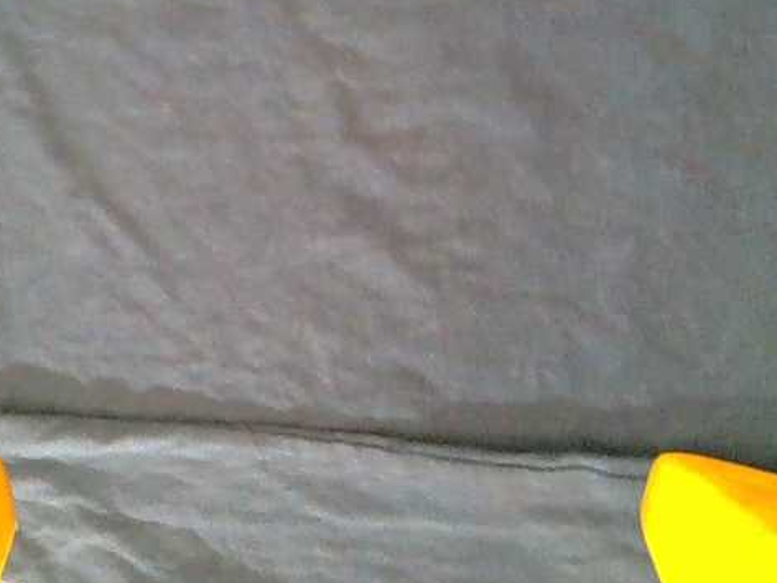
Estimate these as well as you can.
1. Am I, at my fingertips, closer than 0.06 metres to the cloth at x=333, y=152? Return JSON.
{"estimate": false}
